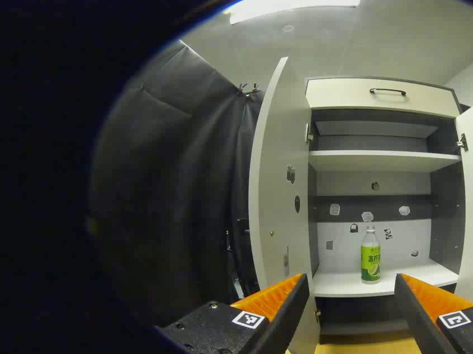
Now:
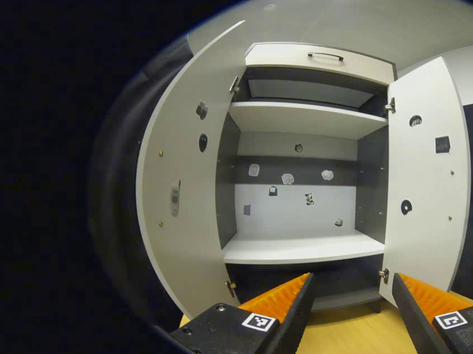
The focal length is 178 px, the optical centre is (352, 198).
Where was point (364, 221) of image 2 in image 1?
[439, 252]
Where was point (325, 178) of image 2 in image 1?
[402, 214]
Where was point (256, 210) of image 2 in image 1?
[338, 246]
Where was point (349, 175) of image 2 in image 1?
[424, 208]
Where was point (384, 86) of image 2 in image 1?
[451, 119]
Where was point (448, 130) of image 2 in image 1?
out of view
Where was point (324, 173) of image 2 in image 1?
[401, 209]
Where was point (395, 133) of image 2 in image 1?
[470, 174]
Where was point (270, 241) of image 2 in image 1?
[354, 275]
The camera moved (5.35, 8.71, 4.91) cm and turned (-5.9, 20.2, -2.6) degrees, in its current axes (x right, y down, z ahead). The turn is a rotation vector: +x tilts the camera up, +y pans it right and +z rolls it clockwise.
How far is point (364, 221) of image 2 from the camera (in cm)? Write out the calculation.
In image 1: (439, 252)
Lens distortion: too large to triangulate
Estimated depth ≈ 65.9 cm
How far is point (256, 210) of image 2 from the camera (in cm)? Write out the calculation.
In image 1: (338, 246)
Lens distortion: too large to triangulate
Estimated depth ≈ 59.4 cm
